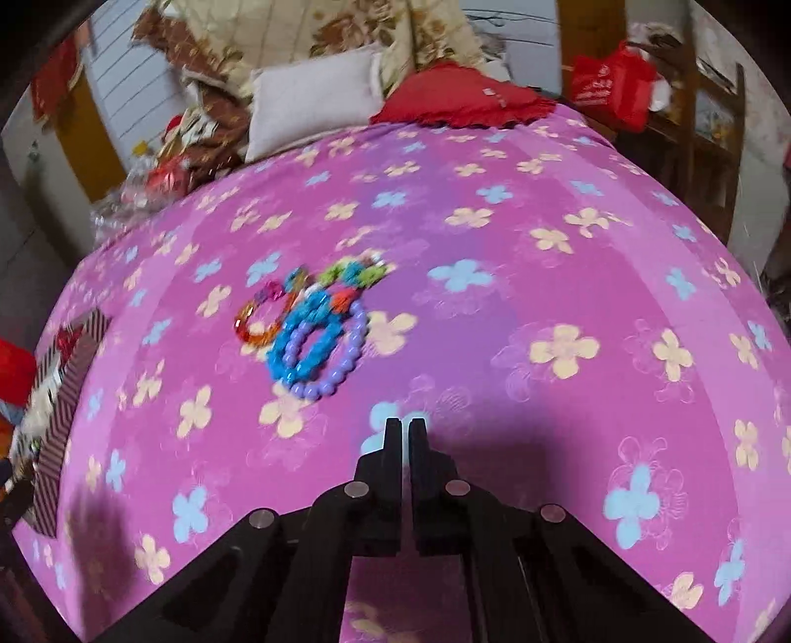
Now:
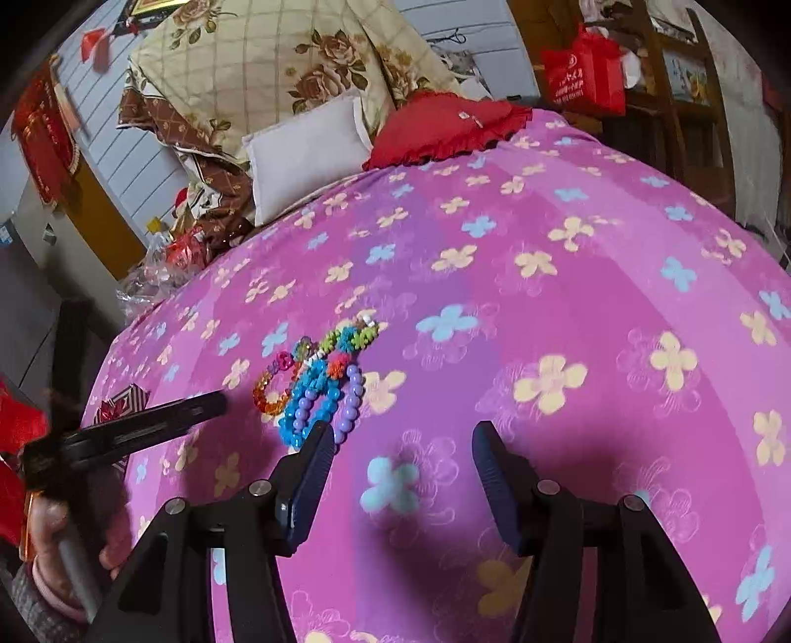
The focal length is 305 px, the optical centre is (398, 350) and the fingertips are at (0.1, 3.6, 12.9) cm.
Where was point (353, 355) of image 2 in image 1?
[358, 291]
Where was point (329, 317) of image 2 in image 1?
[329, 252]
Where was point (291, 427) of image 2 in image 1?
[281, 361]
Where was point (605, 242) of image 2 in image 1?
[617, 237]
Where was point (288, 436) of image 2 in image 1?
[278, 370]
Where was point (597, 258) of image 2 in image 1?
[610, 250]
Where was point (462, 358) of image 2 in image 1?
[477, 312]
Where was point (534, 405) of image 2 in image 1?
[549, 368]
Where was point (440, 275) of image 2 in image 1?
[454, 229]
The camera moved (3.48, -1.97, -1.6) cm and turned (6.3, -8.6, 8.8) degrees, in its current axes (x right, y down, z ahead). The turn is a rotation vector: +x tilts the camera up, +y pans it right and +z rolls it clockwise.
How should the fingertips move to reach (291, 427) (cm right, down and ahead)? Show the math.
Match in image 1: (281, 361)
Lens distortion: small
Without the rotation = (281, 361) rotated by (-6.3, 8.6, -8.8) degrees = (335, 407)
Shift in x = 335 − 291 = 44 px
Pixels from centre = 335 − 398 = -63 px
Depth = (focal length × move right − pixels from centre × move ahead) ÷ shift = (305 × 3.48 − (-63) × (-1.6)) ÷ 44 = (1061.4 − 100.8) ÷ 44 = 960.6 ÷ 44 = 21.8 cm
Right of the camera ≈ -8.2 cm
Down from the camera ≈ 5.9 cm
Offset = (right, down, depth) − fingertips = (-8.2, 5.9, 21.8) − (0.1, 3.6, 12.9) = (-8.3, 2.3, 8.9) cm
Between the fingers? no
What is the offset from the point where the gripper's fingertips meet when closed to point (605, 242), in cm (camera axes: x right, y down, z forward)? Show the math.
Match in image 1: (617, 237)
Lens distortion: too large to triangulate
Depth by eye ≈ 21.7 cm
Right of the camera ≈ 18.8 cm
Down from the camera ≈ -9.8 cm
Offset = (right, down, depth) − fingertips = (18.8, -9.8, 21.7) − (0.1, 3.6, 12.9) = (18.7, -13.4, 8.8) cm
Between the fingers? no
